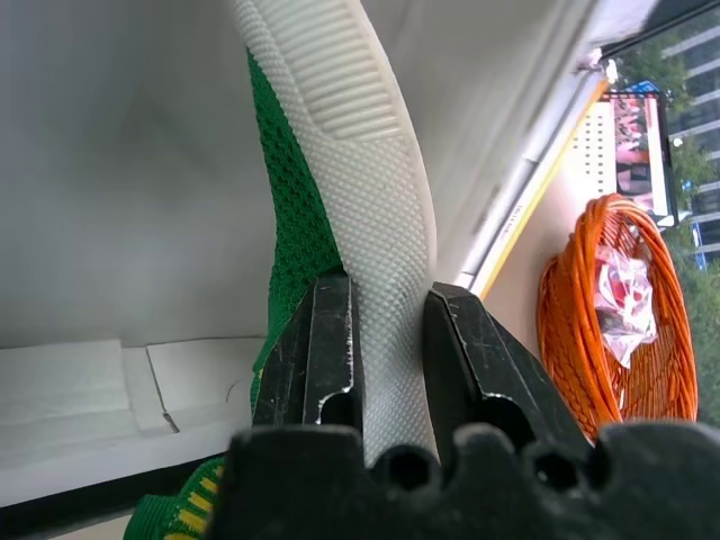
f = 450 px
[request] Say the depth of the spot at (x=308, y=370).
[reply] It's about 64 millimetres away.
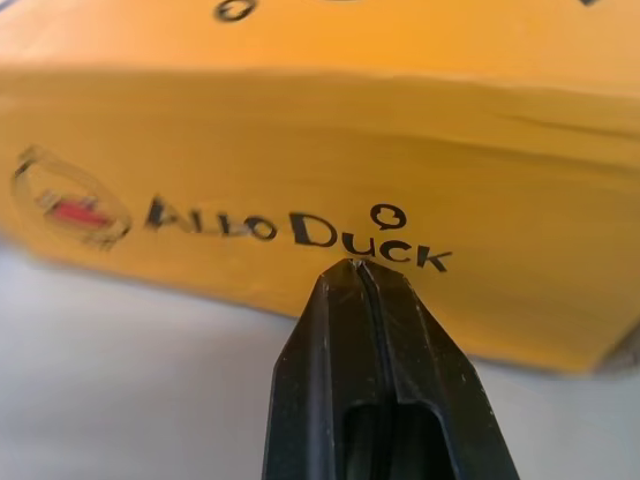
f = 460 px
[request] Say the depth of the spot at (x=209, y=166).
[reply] It's about 84 millimetres away.
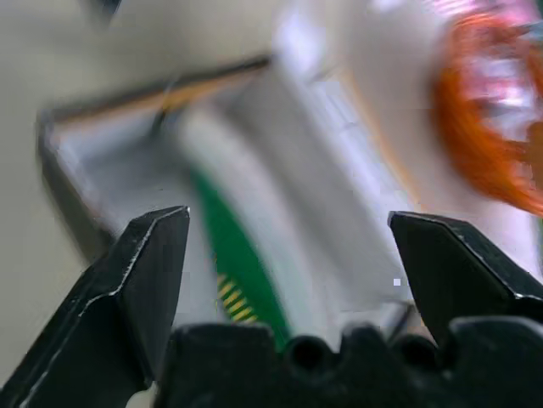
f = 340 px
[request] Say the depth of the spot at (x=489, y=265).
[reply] It's about 63 millimetres away.
